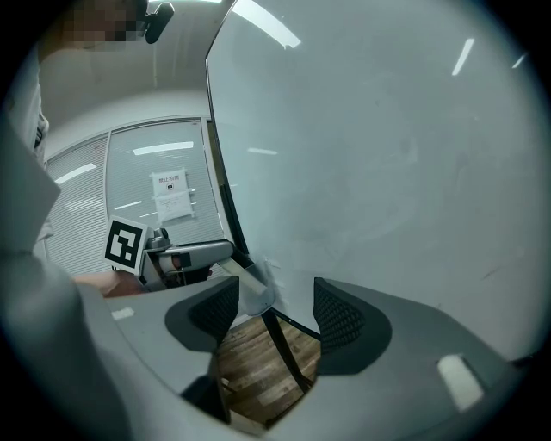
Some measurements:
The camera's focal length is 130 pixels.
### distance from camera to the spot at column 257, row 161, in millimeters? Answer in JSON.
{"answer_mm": 180}

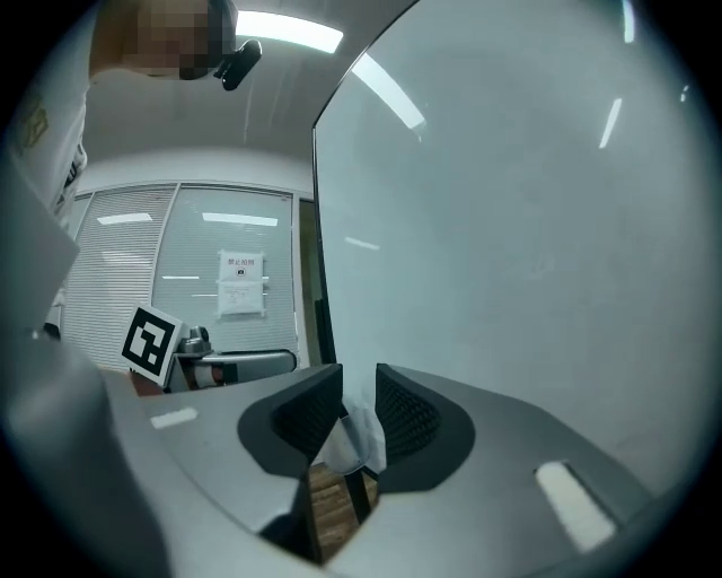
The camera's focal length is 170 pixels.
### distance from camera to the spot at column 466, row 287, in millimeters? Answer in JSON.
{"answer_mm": 120}

